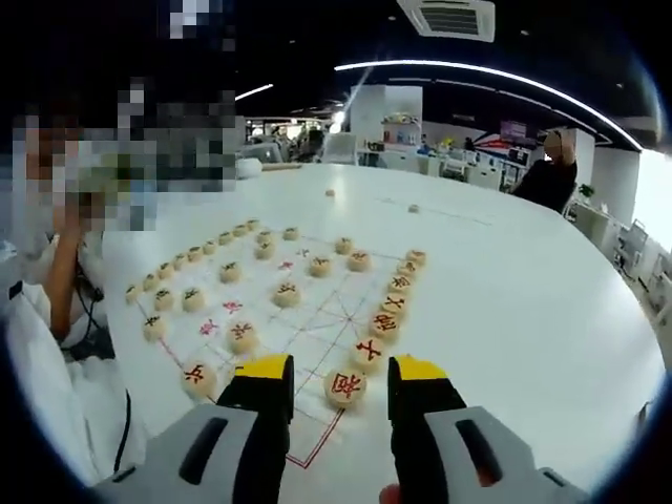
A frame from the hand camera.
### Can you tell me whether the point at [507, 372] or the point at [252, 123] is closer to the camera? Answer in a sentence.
It looks like the point at [507, 372] is nearer.

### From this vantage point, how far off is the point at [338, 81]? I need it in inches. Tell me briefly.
Roughly 157.4 in from the viewpoint.

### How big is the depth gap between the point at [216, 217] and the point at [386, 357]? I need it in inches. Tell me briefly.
About 11.0 in.

